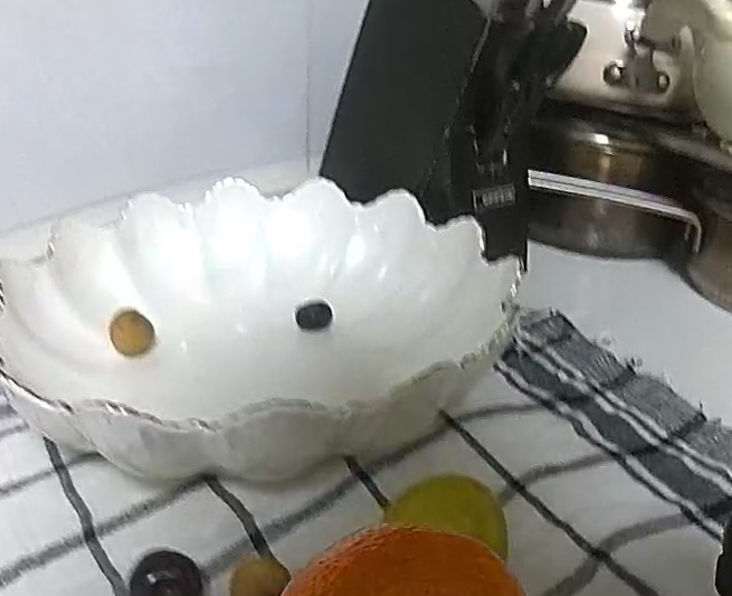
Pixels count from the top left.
Which one is farther, camera-wise: the spot at pixel [406, 198] or the spot at pixel [456, 338]? Answer in a sentence.
Of the spot at pixel [406, 198] and the spot at pixel [456, 338], the one with the larger depth is the spot at pixel [406, 198].
Farther one, the spot at pixel [65, 92] or the spot at pixel [633, 219]? Answer in a sentence.
Comparing how far the spot at pixel [65, 92] and the spot at pixel [633, 219] are from the camera, the farther is the spot at pixel [633, 219].
How far apart, point to point, are the spot at pixel [633, 219] and the spot at pixel [551, 44]? Answer in a sentence.
The spot at pixel [551, 44] lies at a distance from the spot at pixel [633, 219] of about 21.0 cm.
How far off is the spot at pixel [406, 198] from the spot at pixel [456, 338]? Answer in a sentence.
The estimated distance from the spot at pixel [406, 198] to the spot at pixel [456, 338] is 13.0 cm.
How far does the spot at pixel [630, 196] sit from the spot at pixel [132, 59]? Answer in a sentence.
The spot at pixel [132, 59] and the spot at pixel [630, 196] sit about 38.9 cm from each other.
Depth check: which is nearer the camera, the spot at pixel [630, 196] or the spot at pixel [551, 44]? Answer in a sentence.
Weighing the spot at pixel [630, 196] against the spot at pixel [551, 44] for camera distance, the nearer is the spot at pixel [551, 44].
Compute the depth of the spot at pixel [132, 59] in camera coordinates. Answer in a sentence.
From the lens, the spot at pixel [132, 59] is about 45.6 cm away.
